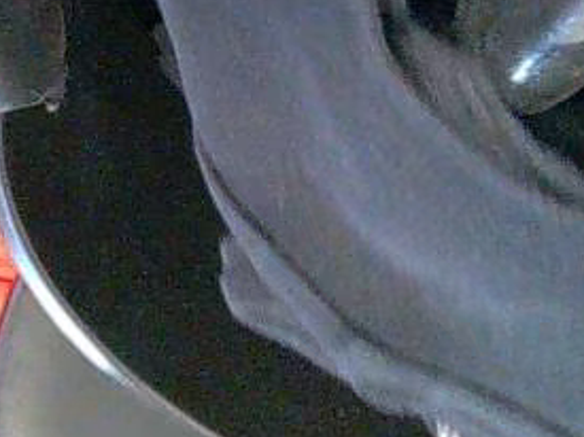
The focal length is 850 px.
[request] Is pixel column 531, row 308 more than 300 mm from where the picture was taken?
[reply] Nope.
[request] Let me know the depth of pixel column 351, row 298.
[reply] 131 mm.
[request] How much farther into the scene does pixel column 37, row 412 lie than the dark cloth at column 319, row 132?
[reply] 249 mm.
[request] Pixel column 71, row 325 and pixel column 470, row 43: which one is nearer to the camera?
[reply] Pixel column 470, row 43.
[request] Checking: how far is pixel column 527, row 253 from my camera right now?
[reply] 107 mm.
